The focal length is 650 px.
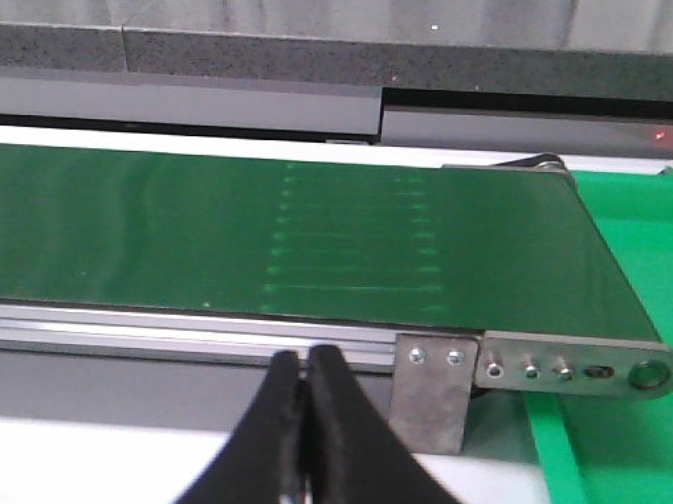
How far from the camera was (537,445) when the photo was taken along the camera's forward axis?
28.6 centimetres

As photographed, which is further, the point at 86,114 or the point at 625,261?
the point at 86,114

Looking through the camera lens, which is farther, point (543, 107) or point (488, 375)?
point (543, 107)

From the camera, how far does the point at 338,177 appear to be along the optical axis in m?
0.382

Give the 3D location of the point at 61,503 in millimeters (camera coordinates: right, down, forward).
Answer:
(-116, 106, 278)

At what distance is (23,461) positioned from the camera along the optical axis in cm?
29.4

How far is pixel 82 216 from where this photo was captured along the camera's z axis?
0.333 m

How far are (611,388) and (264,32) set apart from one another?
0.391 m

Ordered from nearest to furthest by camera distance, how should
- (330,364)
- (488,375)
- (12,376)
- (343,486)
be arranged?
(343,486) < (330,364) < (488,375) < (12,376)

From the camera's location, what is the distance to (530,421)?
0.967ft

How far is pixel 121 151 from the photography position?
0.397 metres

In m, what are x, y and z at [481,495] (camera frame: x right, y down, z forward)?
(0.063, 0.106, 0.296)

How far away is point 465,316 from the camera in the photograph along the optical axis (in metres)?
0.283

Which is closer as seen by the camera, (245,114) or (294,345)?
(294,345)

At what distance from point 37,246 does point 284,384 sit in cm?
25.2

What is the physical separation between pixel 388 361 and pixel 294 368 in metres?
0.186

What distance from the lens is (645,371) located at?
277mm

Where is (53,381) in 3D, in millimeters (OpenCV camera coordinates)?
(-145, 66, 333)

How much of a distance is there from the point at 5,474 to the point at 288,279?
15.0 centimetres

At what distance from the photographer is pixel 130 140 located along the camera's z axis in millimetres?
565

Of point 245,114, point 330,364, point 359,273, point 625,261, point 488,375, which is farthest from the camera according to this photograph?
point 245,114

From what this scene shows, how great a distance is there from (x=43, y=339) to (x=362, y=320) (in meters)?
0.140

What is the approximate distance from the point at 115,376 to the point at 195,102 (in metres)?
0.306
